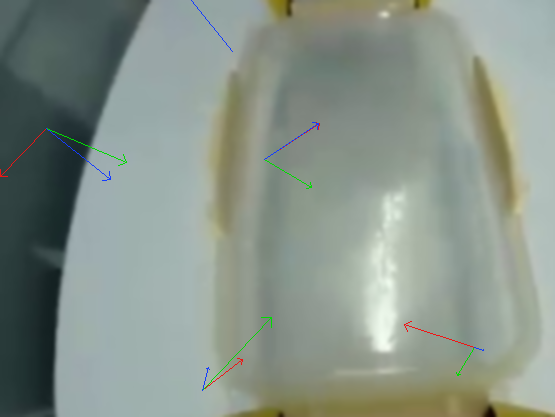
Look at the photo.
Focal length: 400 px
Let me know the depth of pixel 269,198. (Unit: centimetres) 19.5cm
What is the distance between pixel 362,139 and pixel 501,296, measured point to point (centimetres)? 10.0cm
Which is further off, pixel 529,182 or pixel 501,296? Pixel 529,182
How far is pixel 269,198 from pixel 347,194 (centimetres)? 3.8cm
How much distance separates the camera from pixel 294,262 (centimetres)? 18.1cm
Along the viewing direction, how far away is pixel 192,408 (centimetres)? 20.5cm
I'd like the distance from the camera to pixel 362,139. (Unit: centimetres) 19.1cm
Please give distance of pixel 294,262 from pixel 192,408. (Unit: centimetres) 10.8cm
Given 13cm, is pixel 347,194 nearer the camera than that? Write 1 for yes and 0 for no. 0
